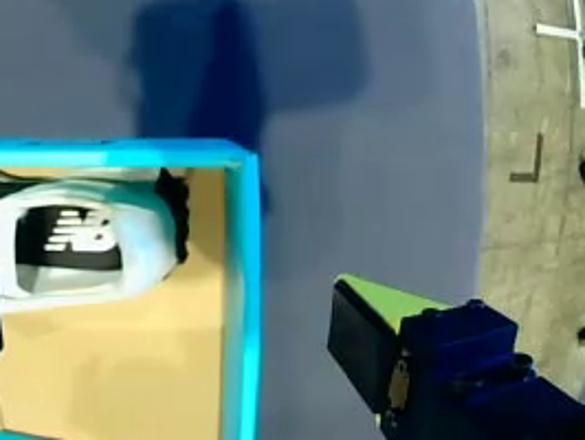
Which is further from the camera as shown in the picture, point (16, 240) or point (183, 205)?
point (183, 205)

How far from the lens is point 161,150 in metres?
0.217

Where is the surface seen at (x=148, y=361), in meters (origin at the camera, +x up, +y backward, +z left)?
(-0.126, -0.376, 0.115)

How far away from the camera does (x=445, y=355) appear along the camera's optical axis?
0.083 meters

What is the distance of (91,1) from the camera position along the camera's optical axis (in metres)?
0.311

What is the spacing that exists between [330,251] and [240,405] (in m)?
0.167

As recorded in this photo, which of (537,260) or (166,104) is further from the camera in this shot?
(537,260)

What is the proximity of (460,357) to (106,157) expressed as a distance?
18.4 cm

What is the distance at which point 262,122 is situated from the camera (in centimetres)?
35.9

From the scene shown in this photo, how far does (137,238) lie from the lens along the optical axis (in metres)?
0.242

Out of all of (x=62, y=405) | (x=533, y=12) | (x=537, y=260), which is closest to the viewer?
(x=62, y=405)

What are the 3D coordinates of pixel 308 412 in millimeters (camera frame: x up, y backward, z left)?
(-185, -424, -25)

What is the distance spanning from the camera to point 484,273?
1.370m

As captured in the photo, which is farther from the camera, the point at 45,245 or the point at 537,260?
the point at 537,260

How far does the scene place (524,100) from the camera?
1.284m

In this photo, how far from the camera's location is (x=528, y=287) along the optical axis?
142.2 centimetres

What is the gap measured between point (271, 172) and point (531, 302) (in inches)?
55.48

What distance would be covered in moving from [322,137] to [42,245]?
0.230 metres

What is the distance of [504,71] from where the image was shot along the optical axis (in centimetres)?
125.3

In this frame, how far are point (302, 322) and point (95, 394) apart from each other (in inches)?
7.57

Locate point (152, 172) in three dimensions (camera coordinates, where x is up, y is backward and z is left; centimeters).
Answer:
(3.3, -32.5, 10.1)

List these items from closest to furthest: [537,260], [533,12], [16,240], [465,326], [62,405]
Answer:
[465,326]
[16,240]
[62,405]
[533,12]
[537,260]

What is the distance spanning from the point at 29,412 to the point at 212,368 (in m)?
0.180
